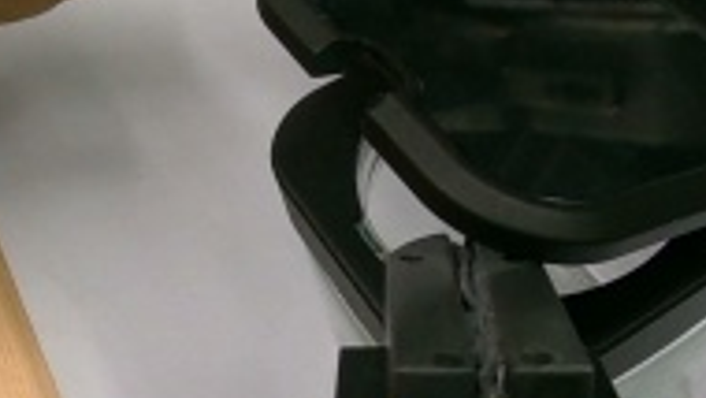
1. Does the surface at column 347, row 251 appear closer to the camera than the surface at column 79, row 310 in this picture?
Yes.
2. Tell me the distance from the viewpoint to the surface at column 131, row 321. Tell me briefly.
It's about 22 centimetres away.
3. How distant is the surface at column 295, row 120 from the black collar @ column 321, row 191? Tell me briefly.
Roughly 2 centimetres in a straight line.
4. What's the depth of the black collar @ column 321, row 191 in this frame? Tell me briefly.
14 centimetres.
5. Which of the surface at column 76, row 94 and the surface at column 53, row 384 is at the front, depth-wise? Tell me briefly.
the surface at column 53, row 384
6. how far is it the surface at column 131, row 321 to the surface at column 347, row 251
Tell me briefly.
It comes to 13 centimetres.
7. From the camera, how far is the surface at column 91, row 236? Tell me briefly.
Depth: 25 centimetres.
